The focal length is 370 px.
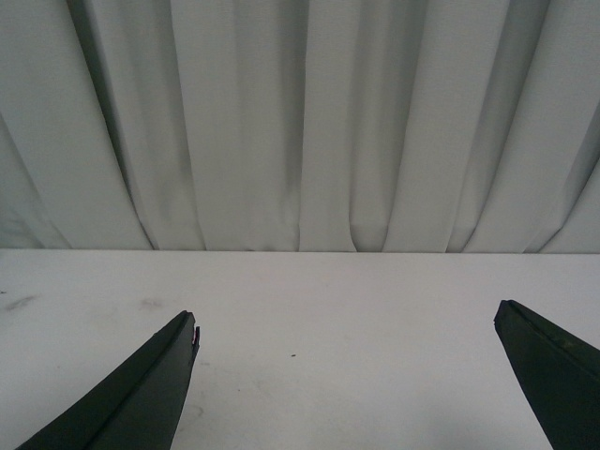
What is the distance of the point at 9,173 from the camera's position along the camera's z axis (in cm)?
51.5

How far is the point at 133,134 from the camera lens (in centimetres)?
45.8

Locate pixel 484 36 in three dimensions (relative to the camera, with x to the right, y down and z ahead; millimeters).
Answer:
(186, -196, 374)

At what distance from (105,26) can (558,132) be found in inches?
20.58

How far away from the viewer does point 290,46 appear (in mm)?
408

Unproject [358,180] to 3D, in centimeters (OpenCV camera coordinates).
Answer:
(7.7, -6.5, 49.6)

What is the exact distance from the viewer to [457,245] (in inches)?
22.46

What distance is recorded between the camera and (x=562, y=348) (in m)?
0.078

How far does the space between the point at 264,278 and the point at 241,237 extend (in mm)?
78

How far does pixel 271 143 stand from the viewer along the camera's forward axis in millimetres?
467

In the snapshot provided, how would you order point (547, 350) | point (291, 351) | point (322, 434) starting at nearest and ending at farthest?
point (547, 350) < point (322, 434) < point (291, 351)

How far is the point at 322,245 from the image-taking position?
0.570 m

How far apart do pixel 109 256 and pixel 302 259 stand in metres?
0.302

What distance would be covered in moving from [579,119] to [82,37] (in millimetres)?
586

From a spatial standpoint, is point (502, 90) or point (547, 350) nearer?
point (547, 350)

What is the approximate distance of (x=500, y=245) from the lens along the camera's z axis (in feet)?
1.849

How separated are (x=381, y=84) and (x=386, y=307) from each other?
27.3cm

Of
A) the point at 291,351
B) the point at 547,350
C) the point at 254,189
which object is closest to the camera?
the point at 547,350

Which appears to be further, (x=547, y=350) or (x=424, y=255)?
(x=424, y=255)

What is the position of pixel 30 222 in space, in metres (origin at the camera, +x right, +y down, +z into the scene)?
(-0.416, -0.011, 0.570)

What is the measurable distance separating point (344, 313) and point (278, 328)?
85 mm

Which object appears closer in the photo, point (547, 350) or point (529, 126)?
point (547, 350)

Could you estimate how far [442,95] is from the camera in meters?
0.411
